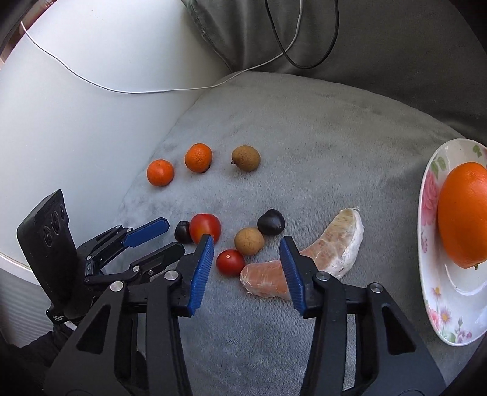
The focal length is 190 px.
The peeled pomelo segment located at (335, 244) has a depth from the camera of 11.9 cm.
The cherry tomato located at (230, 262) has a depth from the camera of 15.0 cm.
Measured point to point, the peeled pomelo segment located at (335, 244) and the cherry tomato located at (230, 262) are 8.5 cm apart.
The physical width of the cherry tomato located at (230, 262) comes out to 2.4 cm.
